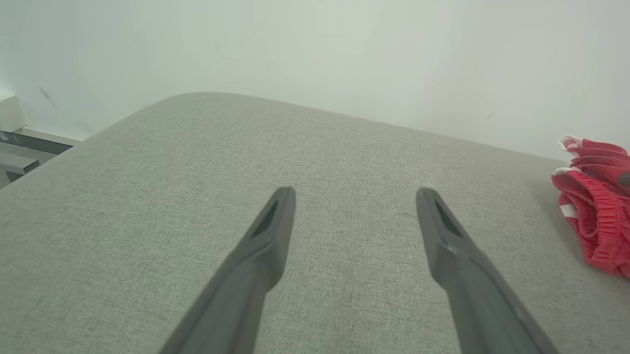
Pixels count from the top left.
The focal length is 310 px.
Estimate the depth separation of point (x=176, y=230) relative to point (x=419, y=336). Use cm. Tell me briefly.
The difference in camera distance, point (x=176, y=230) minus point (x=419, y=336), is 5.9 centimeters.
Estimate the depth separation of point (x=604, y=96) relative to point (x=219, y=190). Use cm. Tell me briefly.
The difference in camera distance, point (x=604, y=96) minus point (x=219, y=190), is 25.4 centimeters.
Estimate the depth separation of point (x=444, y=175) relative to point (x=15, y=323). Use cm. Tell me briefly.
The difference in camera distance, point (x=444, y=175) minus point (x=15, y=323), is 15.1 centimeters.
